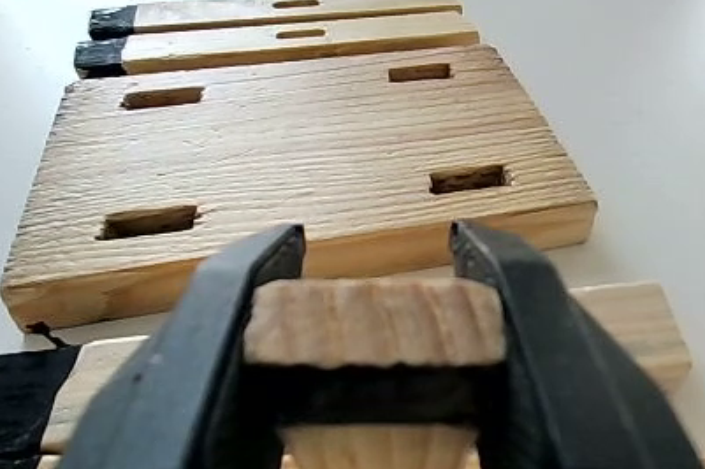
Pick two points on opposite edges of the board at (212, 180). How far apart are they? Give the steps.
Actual span ≈ 20.6 cm
Opposite edges: (26, 211), (546, 126)
Span in the image = √((546 − 26)² + (211 − 126)²) = 527 px
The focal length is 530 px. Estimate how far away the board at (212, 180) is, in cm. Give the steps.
Distance from the camera = focal length × actual span ÷ span in the image = 530 × 20.6 ÷ 527 = 20.7 cm
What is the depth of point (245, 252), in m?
0.079
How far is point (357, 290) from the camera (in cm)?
7.0
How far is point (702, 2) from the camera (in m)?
0.380
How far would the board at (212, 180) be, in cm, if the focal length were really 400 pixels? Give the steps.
Distance from the camera = focal length × actual span ÷ span in the image = 400 × 20.6 ÷ 527 = 15.6 cm
